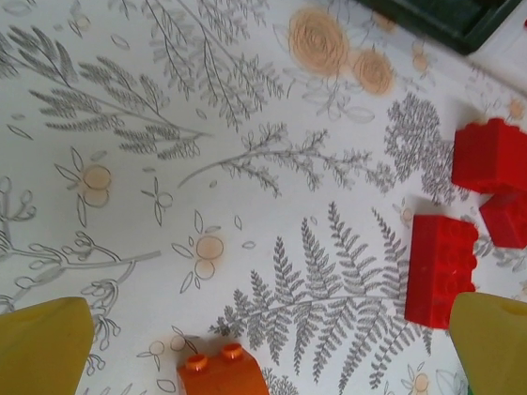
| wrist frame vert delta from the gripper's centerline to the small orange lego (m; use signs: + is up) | -0.067 |
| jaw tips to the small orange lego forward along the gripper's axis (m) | 0.028 |
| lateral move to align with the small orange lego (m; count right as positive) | -0.019 |
